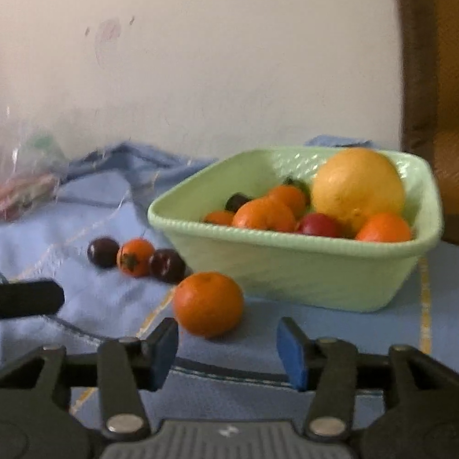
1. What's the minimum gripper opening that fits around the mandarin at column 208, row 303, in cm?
4 cm
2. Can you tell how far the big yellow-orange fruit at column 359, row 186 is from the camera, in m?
0.21 m
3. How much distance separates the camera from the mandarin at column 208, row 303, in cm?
18 cm
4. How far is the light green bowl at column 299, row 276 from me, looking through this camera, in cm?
18 cm
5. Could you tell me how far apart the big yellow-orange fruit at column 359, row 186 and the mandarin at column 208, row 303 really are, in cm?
12 cm
